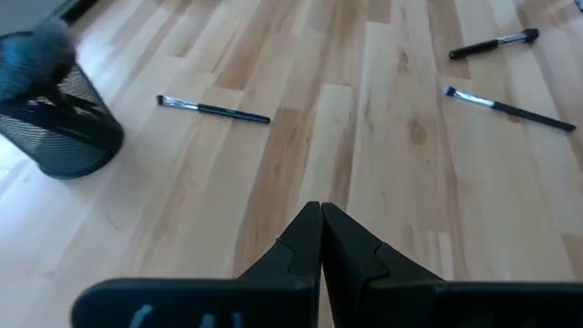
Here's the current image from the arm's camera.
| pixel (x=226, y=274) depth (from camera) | 23.6 centimeters |
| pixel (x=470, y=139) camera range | 31.1 centimeters |
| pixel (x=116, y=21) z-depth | 43.9 centimeters |
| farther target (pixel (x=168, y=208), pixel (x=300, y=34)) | Pixel (x=300, y=34) |
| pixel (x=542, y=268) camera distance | 23.6 centimeters |
